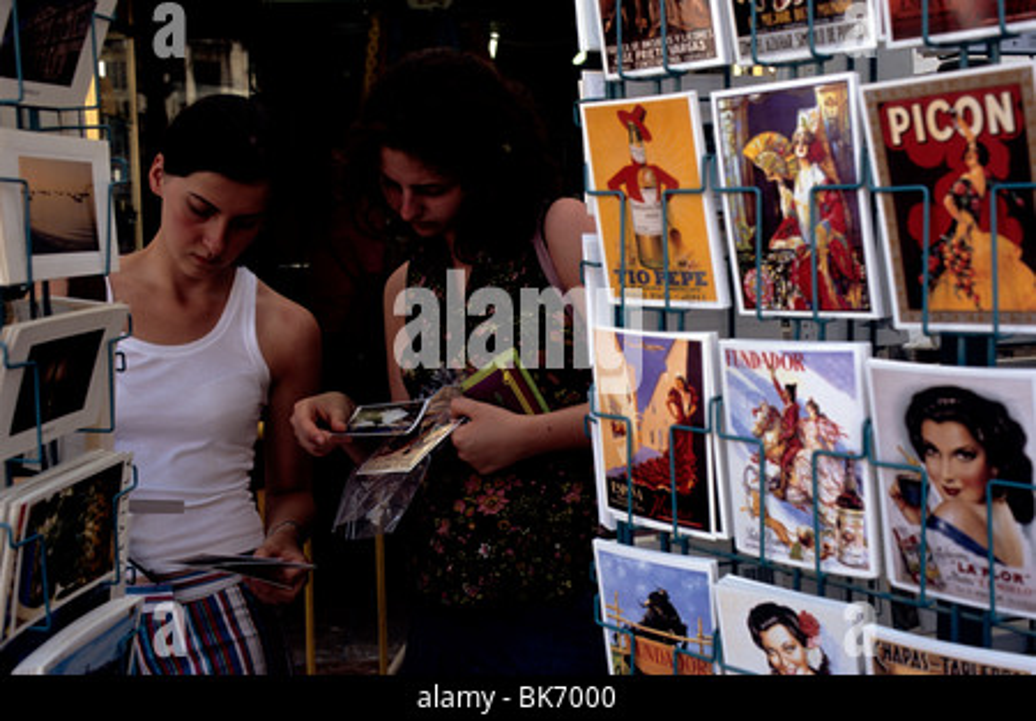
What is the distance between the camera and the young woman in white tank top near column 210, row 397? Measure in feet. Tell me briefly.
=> Roughly 8.4 feet from the viewpoint.
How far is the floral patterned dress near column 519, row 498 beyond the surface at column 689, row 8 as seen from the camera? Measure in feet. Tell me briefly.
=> 1.7 feet.
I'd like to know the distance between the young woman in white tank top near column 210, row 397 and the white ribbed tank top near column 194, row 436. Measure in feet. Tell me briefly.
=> My estimate is 0.2 feet.
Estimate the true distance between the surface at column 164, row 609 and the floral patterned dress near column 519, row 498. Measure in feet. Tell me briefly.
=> They're about 1.6 feet apart.
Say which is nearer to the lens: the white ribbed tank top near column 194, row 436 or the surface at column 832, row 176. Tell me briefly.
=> Should be the surface at column 832, row 176.
